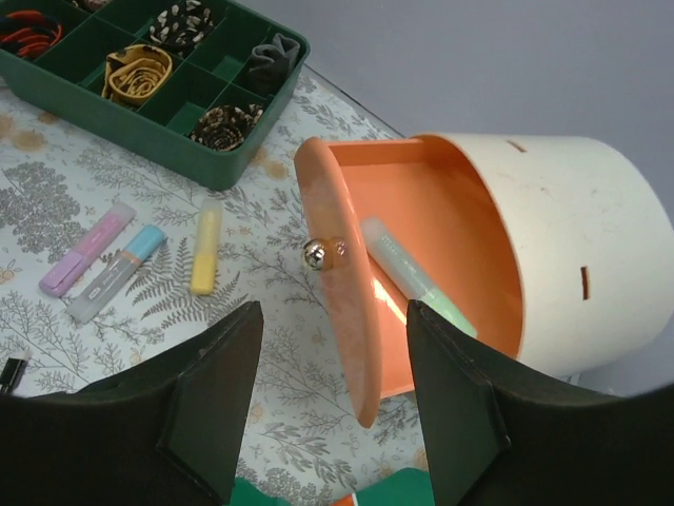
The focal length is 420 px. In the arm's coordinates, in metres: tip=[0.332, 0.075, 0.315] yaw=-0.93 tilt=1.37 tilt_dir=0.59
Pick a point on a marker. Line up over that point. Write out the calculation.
Marker: pixel (127, 260)
Going straight down, the gripper lands at: (254, 417)
Error right in the image: about -0.145 m
Error up in the image: about 0.142 m
Image right, in the arm's axes = (cos(yaw), sin(yaw)) = (cos(-0.93), sin(-0.93)) = (0.598, -0.802)
Image up, in the arm's axes = (-sin(yaw), cos(yaw)) = (0.802, 0.598)
Move = error right * image right + error up * image up = -0.145 * (0.598, -0.802) + 0.142 * (0.802, 0.598) = (0.027, 0.201) m
New position = tip + move = (0.332, 0.075) + (0.027, 0.201) = (0.359, 0.276) m
Length of the move = sqrt(0.027^2 + 0.201^2) = 0.203 m
Lined up to begin with (within 0.02 m)? 0.203 >= 0.02, so no
